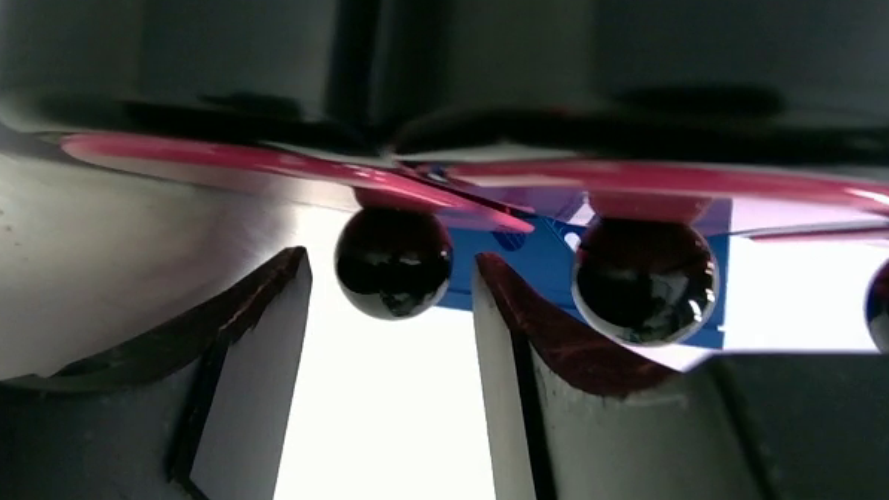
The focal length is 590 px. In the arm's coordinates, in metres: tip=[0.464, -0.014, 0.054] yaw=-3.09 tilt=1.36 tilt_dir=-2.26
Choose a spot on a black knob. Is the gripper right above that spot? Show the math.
Black knob: pixel (393, 252)
Going straight down, the gripper lands at: (389, 263)
Gap right in the picture ≈ -0.009 m
Gap up in the picture ≈ 0.004 m
Picture right, in the arm's axes = (cos(yaw), sin(yaw)) = (cos(-3.09), sin(-3.09)) = (-0.999, -0.052)
Picture up, in the arm's axes = (-sin(yaw), cos(yaw)) = (0.052, -0.999)
Move = gap right × picture right + gap up × picture up = -0.009 × (-0.999, -0.052) + 0.004 × (0.052, -0.999) = (0.009, -0.004) m
Target = tip + move = (0.464, -0.014) + (0.009, -0.004) = (0.473, -0.018) m
Length of the move = √(0.009² + (-0.004)²) = 0.010 m
Lined up (within 0.02 m)? 0.010 < 0.02, so yes
